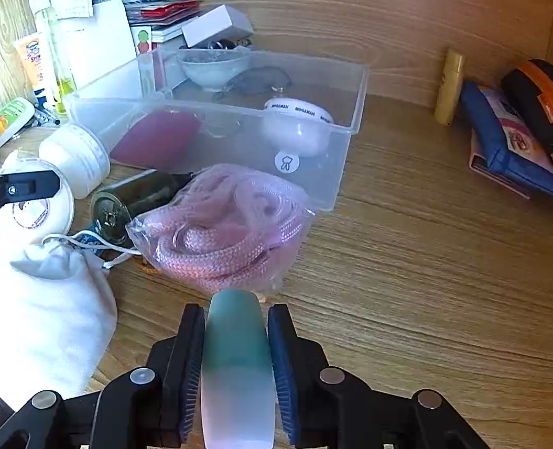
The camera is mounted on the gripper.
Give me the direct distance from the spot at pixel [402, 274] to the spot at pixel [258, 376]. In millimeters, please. 147 millimeters
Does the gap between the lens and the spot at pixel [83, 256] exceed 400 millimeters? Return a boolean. False
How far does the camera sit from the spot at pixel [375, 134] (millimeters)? 344 millimeters
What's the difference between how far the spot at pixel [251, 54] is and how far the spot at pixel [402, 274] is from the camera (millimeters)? 116 millimeters
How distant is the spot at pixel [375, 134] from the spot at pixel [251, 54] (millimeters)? 162 millimeters
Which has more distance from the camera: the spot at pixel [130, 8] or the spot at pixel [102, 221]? The spot at pixel [130, 8]
